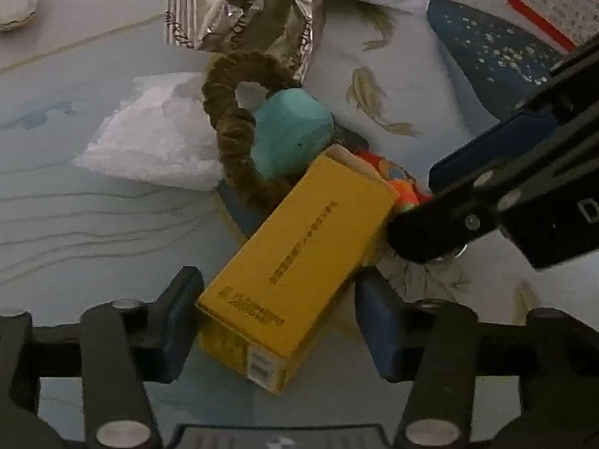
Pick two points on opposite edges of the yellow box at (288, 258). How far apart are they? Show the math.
True size ≈ 2.9 cm
Edges: (253, 235), (341, 294)
Size in pixels = √((341 − 253)² + (294 − 235)²) = 106 px
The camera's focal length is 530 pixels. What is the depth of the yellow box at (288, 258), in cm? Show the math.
Depth = focal length × true size ÷ size in pixels = 530 × 2.9 ÷ 106 = 14.5 cm
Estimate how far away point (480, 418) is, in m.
0.147
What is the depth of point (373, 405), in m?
0.150
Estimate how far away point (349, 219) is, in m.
0.150
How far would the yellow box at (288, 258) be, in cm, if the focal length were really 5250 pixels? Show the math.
Depth = focal length × true size ÷ size in pixels = 5250 × 2.9 ÷ 106 = 143.6 cm
